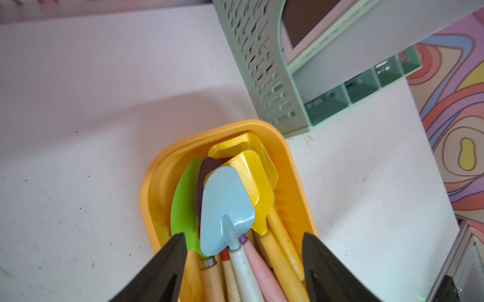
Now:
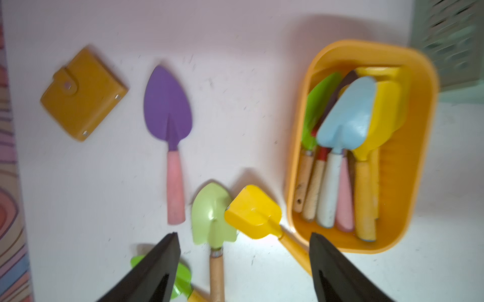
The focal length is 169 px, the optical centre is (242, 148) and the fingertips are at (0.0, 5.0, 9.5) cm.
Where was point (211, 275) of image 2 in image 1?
out of view
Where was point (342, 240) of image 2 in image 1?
out of view
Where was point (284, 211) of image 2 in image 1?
out of view
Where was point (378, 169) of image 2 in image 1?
[282, 224]
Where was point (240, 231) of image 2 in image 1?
out of view
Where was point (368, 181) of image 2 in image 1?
[279, 252]
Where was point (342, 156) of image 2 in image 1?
[243, 244]
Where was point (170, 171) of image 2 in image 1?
out of view
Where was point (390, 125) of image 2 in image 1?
[268, 185]
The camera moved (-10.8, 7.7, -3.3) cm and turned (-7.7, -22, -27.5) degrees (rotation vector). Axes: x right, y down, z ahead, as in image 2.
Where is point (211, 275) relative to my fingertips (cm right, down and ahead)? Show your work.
In image 1: out of view, so can't triangulate
Depth: about 27.1 cm
Right of the camera: about -5.0 cm
Down from the camera: about 19.1 cm
From the fingertips = (right, down, depth) - fingertips = (-5.0, 19.1, 27.1) - (0.0, 5.0, 9.5) = (-5.0, 14.1, 17.6) cm
Is that point where the fingertips would close? no
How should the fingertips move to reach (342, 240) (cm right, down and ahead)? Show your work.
In image 1: out of view, so can't triangulate
Depth: about 23.4 cm
Right of the camera: about 13.8 cm
Down from the camera: about 12.0 cm
From the fingertips = (right, down, depth) - fingertips = (13.8, 12.0, 23.4) - (0.0, 5.0, 9.5) = (13.8, 7.0, 13.9) cm
Is that point where the fingertips would close? no
